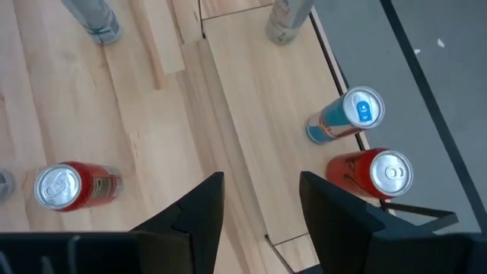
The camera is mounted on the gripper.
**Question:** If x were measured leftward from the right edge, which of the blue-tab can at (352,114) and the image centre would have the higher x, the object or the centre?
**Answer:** the centre

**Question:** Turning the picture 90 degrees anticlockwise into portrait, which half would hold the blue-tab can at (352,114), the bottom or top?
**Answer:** top

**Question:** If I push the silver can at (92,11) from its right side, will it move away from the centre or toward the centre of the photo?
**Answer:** away from the centre

